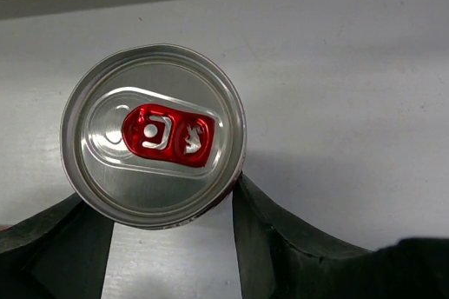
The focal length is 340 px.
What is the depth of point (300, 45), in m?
0.230
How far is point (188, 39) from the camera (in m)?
0.244
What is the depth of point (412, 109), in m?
0.211
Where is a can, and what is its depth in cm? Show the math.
Pixel: (155, 123)
Endpoints: (61, 136), (245, 136)
Size in the image = 245 − 61 = 184 px
Actual size ≈ 5.7 cm
Depth = focal length × actual size ÷ size in the image = 340 × 5.7 ÷ 184 = 10.5 cm
